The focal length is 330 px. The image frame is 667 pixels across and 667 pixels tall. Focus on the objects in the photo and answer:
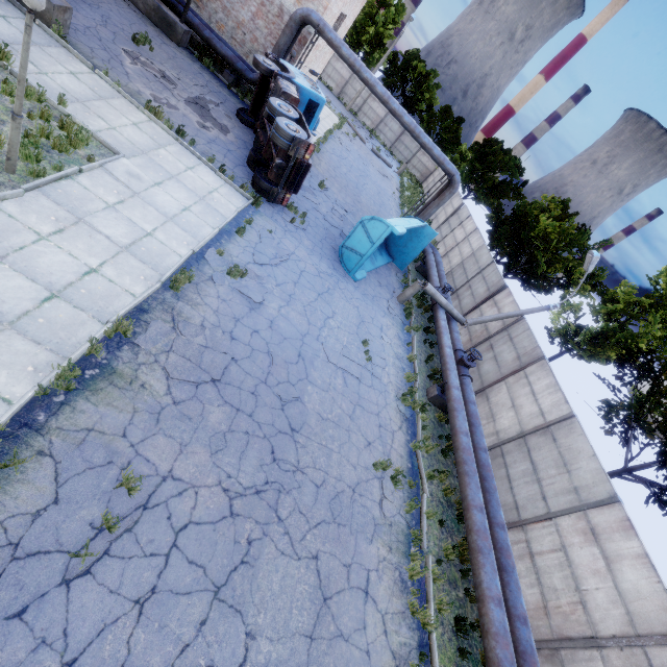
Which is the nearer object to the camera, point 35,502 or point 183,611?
point 35,502

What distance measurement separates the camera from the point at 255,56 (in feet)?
48.7

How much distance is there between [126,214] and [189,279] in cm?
230

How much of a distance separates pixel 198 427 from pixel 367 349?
673 centimetres

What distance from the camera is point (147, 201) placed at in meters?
9.12

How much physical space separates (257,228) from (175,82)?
27.1 ft

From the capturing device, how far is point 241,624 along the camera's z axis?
522cm

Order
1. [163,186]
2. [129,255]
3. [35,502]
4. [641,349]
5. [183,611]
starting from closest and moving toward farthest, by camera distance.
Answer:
[35,502] < [183,611] < [129,255] < [163,186] < [641,349]

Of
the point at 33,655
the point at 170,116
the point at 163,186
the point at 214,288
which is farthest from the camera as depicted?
the point at 170,116

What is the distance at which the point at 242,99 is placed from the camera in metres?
18.3

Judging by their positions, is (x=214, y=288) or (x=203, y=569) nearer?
(x=203, y=569)

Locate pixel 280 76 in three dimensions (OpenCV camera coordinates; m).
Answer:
(-2.37, -11.59, 15.05)

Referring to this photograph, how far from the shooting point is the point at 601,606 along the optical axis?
26.8 feet

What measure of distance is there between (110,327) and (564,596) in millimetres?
12793

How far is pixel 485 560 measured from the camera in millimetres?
8031

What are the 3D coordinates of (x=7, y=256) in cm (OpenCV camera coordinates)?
(-587, -138, 601)

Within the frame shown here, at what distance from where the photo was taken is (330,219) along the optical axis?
16984 millimetres

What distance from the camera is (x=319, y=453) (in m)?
8.12

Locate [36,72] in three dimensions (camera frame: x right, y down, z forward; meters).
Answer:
(-8.13, -7.16, 9.14)

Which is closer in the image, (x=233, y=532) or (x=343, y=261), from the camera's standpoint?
(x=233, y=532)

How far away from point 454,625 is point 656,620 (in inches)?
171

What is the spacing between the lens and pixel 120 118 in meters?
10.4

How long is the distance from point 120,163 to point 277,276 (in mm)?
5254
